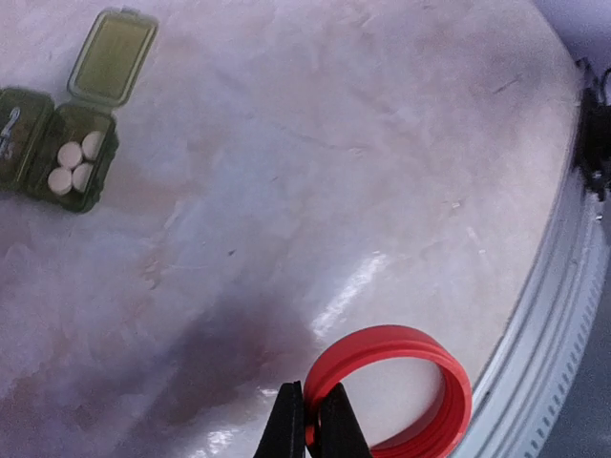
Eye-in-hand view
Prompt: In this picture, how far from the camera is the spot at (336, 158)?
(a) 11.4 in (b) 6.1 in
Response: b

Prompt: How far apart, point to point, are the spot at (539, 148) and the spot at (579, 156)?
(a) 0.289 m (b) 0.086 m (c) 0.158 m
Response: b

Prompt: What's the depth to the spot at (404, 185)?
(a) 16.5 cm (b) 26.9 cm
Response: a

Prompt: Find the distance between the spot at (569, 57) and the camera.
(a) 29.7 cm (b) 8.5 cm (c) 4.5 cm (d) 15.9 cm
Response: a

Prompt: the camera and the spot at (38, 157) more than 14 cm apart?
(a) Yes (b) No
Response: b

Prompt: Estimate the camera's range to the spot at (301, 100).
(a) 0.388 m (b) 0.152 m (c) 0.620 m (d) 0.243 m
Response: b

